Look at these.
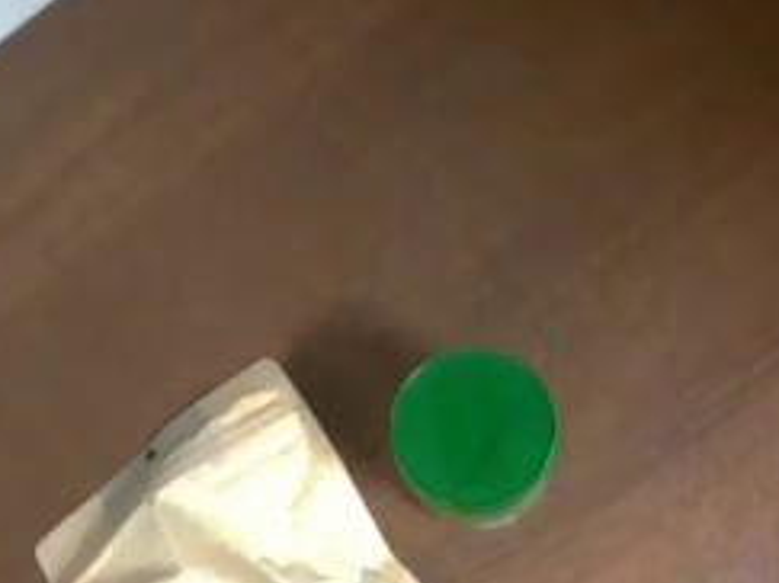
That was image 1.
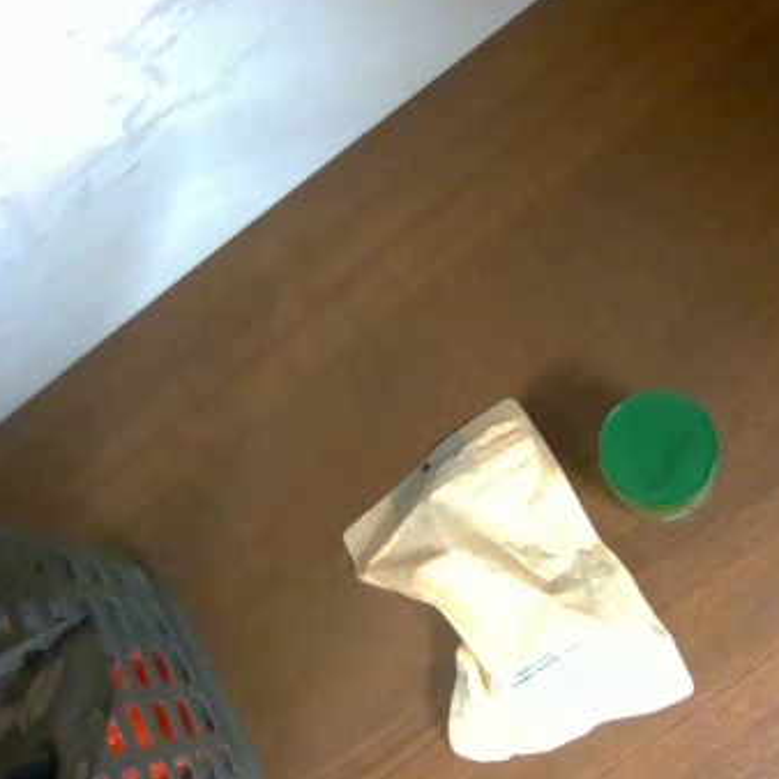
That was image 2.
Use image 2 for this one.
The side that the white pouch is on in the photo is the right.
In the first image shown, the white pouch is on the left.
